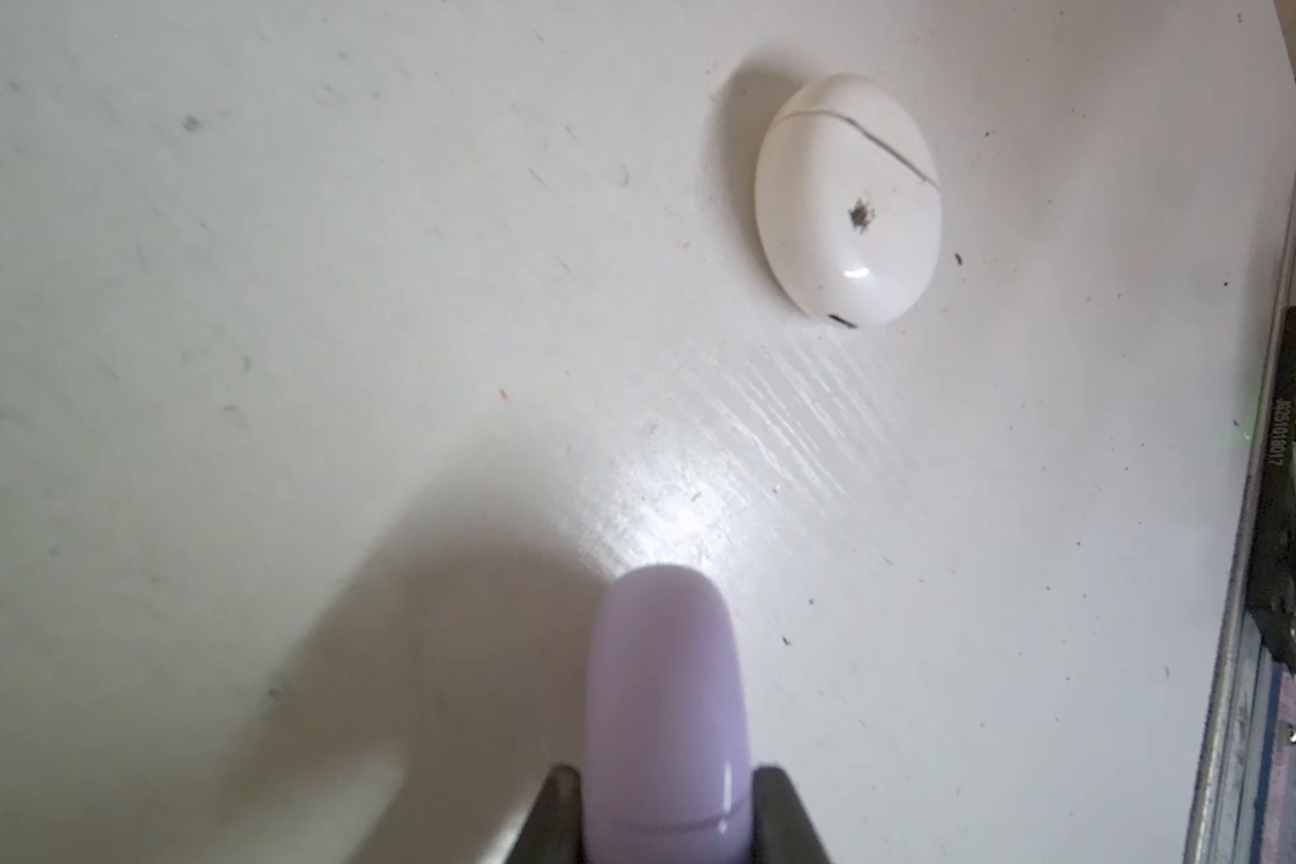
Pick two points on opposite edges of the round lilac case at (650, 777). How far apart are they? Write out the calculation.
Physical size: about 2.0 cm
Opposite edges: (583, 779), (750, 776)
Size in pixels = sqrt((750 - 583)^2 + (779 - 776)^2) = 167 px
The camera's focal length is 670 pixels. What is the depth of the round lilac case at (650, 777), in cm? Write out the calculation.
Depth = focal length * physical size / size in pixels = 670 * 2.0 / 167 = 8.0 cm
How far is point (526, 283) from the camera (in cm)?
10.8
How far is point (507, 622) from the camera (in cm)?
10.5
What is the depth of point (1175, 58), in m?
0.31
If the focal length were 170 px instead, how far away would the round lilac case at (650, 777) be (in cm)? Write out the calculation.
Depth = focal length * physical size / size in pixels = 170 * 2.0 / 167 = 2.0 cm
